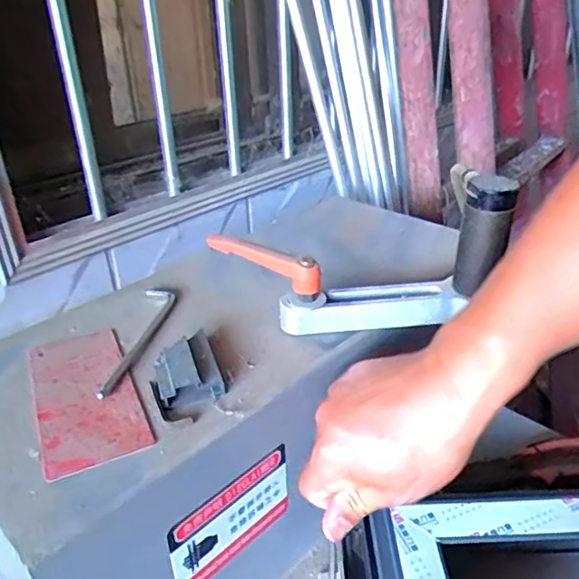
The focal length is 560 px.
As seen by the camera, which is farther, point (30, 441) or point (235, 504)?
point (235, 504)

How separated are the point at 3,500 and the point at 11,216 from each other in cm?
45.5

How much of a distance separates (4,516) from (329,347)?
24.0 centimetres

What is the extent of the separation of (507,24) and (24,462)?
45.30 inches

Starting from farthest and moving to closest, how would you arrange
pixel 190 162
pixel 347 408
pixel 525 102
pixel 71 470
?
pixel 525 102, pixel 190 162, pixel 347 408, pixel 71 470

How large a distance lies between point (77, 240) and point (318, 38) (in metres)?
0.506

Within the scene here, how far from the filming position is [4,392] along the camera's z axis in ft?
1.324

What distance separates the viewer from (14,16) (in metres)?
0.713

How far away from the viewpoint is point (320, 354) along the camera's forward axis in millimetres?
423

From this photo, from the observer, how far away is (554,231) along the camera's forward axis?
0.337m

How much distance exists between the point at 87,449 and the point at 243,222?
0.648 metres

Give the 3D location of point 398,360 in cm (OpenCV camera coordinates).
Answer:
(7.8, 5.1, 39.5)

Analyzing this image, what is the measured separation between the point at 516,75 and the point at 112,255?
0.870 meters

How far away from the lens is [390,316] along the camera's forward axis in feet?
1.464

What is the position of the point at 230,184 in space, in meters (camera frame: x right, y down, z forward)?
(-0.096, -0.173, 0.918)

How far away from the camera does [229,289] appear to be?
519mm

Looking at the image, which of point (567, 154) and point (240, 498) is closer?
point (240, 498)

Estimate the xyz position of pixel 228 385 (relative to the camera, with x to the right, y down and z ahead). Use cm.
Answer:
(-4.3, 6.7, 39.1)

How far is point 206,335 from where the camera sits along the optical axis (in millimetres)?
446

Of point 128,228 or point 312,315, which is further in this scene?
point 128,228

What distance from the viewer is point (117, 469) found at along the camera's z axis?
0.332 meters

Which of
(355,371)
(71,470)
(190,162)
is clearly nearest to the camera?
(71,470)

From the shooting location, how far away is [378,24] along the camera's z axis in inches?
36.48
